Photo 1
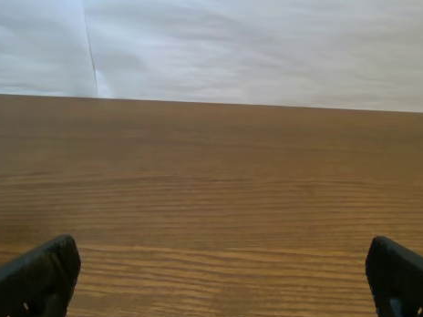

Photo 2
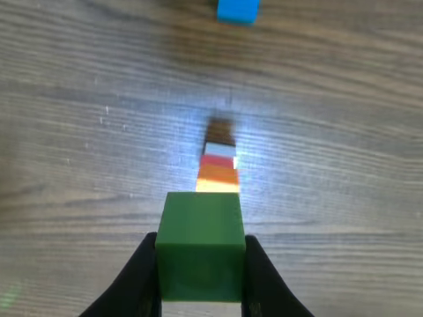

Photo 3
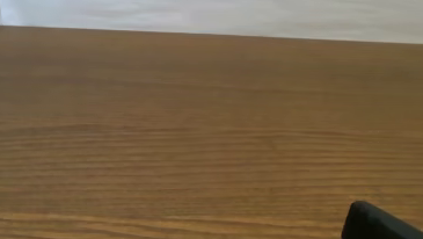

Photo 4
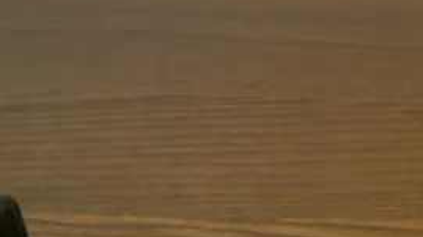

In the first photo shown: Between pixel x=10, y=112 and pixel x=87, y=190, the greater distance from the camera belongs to pixel x=10, y=112.
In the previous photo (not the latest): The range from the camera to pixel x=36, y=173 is 33.2 cm.
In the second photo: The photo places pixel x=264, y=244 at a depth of 27.9 cm.
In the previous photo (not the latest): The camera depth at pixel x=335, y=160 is 41.3 cm.
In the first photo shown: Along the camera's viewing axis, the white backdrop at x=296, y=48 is 56.8 cm out.
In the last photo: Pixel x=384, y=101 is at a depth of 41.1 cm.
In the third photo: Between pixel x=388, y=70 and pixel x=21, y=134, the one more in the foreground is pixel x=21, y=134.
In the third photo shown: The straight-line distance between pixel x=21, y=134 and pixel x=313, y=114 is 33.7 cm.
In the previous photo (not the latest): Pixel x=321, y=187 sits 37.7 cm from the camera.
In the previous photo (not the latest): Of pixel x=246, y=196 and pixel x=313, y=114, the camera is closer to pixel x=246, y=196.
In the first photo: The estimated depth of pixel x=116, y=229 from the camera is 33.3 cm.
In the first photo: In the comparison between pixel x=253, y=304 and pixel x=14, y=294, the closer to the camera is pixel x=14, y=294.
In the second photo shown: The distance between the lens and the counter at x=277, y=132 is 24.2 cm.
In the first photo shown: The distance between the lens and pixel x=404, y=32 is 54.6 cm.
